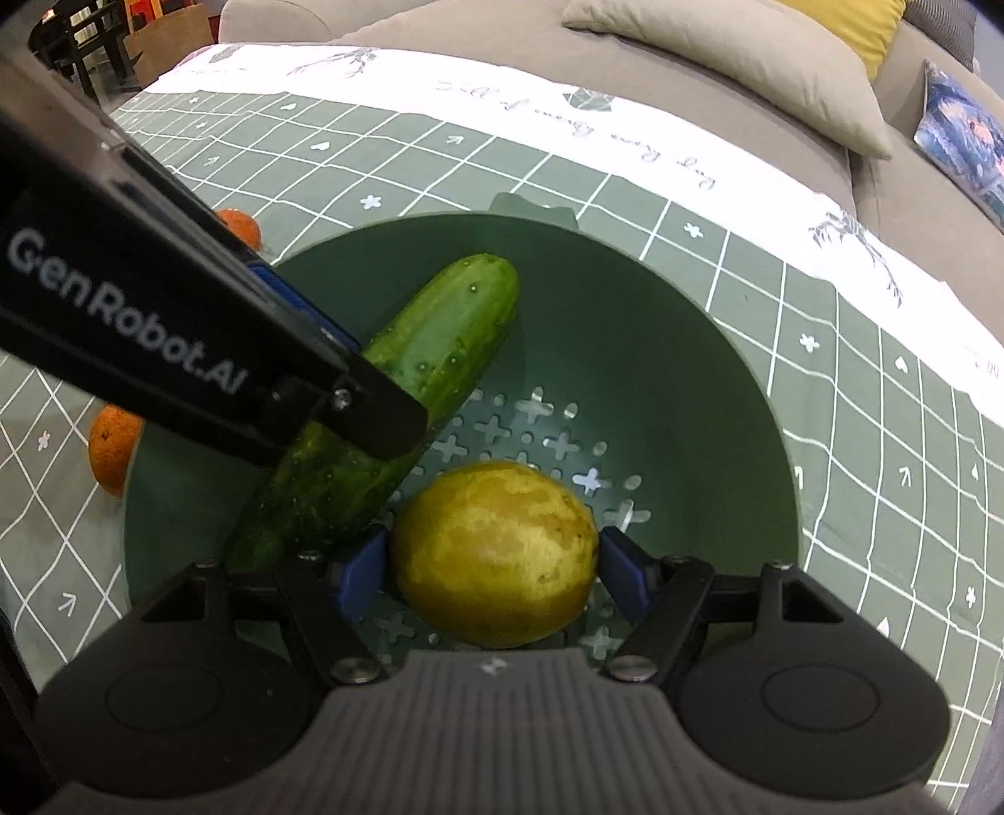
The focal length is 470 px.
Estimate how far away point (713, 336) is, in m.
0.143
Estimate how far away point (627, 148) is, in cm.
32.5
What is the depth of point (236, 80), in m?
0.399
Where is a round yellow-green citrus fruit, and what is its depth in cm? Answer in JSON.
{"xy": [493, 553], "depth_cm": 11.3}
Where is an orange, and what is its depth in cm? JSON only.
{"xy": [117, 428], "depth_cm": 16.0}
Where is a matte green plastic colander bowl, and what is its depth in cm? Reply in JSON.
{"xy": [612, 386], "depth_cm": 18.2}
